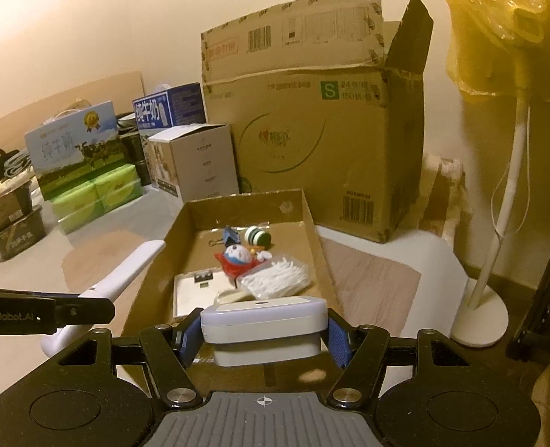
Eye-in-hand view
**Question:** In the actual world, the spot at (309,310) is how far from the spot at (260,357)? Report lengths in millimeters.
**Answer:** 30

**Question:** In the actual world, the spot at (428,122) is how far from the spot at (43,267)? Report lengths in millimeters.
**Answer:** 1180

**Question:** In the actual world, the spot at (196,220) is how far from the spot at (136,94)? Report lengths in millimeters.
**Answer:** 1744

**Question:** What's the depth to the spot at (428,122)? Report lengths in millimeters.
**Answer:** 821

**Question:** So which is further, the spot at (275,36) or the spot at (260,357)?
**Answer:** spot at (275,36)

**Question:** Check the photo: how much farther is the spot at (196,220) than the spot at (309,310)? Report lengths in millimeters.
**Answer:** 399

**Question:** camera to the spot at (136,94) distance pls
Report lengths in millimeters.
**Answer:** 1718

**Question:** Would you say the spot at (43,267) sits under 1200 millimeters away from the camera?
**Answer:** Yep.

